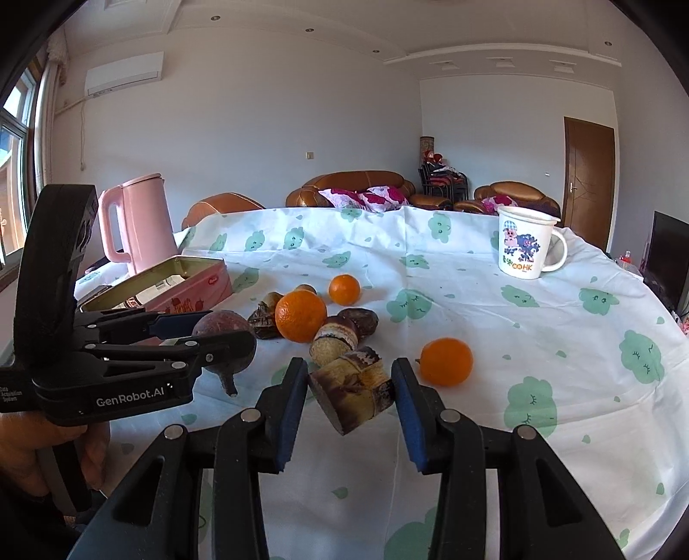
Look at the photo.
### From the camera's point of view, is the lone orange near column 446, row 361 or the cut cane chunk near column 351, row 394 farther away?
lone orange

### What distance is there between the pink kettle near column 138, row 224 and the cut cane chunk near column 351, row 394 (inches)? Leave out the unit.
23.1

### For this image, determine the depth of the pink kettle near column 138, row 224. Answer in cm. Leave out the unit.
42.1

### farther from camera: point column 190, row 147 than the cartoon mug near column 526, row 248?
yes

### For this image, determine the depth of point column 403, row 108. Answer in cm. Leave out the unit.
359.2

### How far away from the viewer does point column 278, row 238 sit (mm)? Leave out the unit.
523

